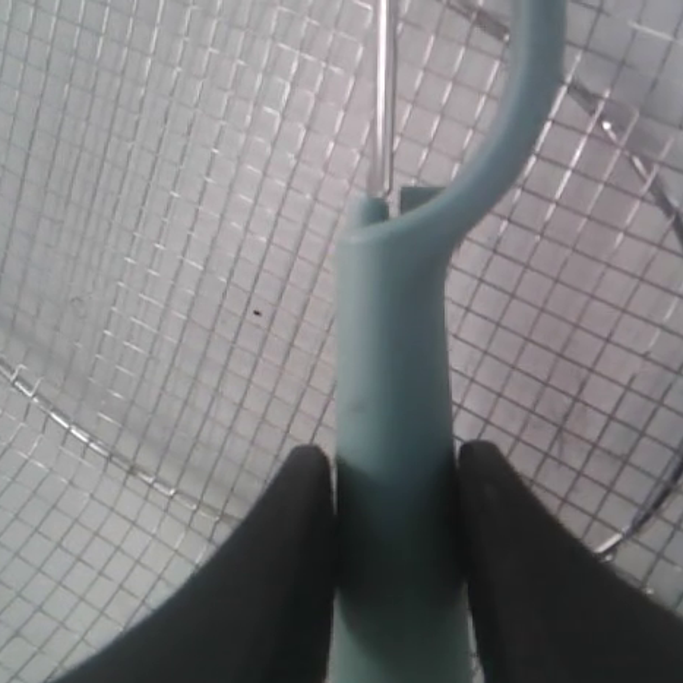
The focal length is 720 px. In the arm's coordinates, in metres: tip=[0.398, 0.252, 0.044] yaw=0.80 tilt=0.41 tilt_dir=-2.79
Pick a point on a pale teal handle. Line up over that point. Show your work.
Pale teal handle: pixel (402, 642)
Going straight down, the gripper lands at: (377, 511)
Gap right in the picture ~ 0.012 m
Gap up in the picture ~ -0.007 m
Picture right, in the arm's axes = (cos(yaw), sin(yaw)) = (cos(0.80), sin(0.80)) = (0.697, 0.717)
Picture up, in the arm's axes = (-sin(yaw), cos(yaw)) = (-0.717, 0.697)
Move = gap right * picture right + gap up * picture up = 0.012 * (0.697, 0.717) + (-0.007) * (-0.717, 0.697) = (0.013, 0.004) m
New position = tip + move = (0.398, 0.252) + (0.013, 0.004) = (0.411, 0.256) m
Distance to move = sqrt(0.013**2 + 0.004**2) = 0.014 m
Lined up to begin with (within 0.02 m)? 0.014 < 0.02, so yes
